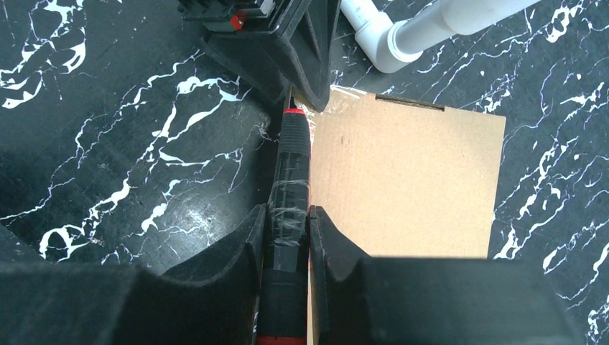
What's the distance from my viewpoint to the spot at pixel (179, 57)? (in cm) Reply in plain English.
The spot at pixel (179, 57) lies at roughly 26.5 centimeters from the camera.
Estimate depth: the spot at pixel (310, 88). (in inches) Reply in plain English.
In this image, the depth of the spot at pixel (310, 88) is roughly 7.9 inches.
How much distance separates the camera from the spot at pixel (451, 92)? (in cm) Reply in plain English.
The camera sees the spot at pixel (451, 92) at a depth of 31.7 centimeters.
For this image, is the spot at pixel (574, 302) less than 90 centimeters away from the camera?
yes
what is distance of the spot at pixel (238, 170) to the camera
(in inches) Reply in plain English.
The range from the camera to the spot at pixel (238, 170) is 11.0 inches.
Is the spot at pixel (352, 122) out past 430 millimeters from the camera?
no
